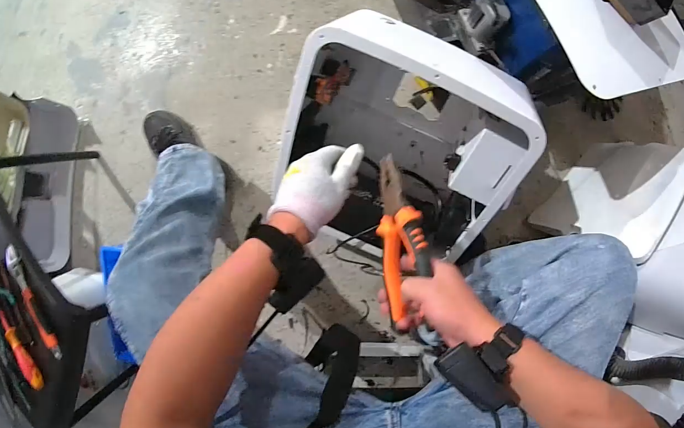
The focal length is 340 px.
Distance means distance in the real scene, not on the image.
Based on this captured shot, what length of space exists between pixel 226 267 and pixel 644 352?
664mm

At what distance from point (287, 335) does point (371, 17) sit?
0.680 metres

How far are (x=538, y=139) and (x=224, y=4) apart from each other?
0.825m

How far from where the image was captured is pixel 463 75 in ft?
1.325

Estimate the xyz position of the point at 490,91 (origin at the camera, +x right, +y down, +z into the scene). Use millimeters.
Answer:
(189, -161, 393)

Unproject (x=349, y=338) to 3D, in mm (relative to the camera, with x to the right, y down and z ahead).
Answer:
(6, 174, 460)

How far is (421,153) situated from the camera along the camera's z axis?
651 mm

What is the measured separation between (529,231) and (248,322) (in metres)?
0.706

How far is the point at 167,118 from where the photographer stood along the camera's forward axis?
690 mm

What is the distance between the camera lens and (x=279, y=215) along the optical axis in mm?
346

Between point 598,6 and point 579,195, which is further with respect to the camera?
point 579,195

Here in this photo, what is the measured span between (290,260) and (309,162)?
0.106 metres

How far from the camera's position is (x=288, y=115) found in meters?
0.497

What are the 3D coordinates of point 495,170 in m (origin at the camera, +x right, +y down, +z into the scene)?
(0.225, -0.065, 0.466)

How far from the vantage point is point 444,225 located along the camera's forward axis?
65.9cm

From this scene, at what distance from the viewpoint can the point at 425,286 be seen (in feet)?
1.030

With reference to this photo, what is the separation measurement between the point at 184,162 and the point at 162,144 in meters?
0.122

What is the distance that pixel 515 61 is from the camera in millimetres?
522

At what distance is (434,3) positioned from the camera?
1.873ft

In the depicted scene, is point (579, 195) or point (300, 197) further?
point (579, 195)
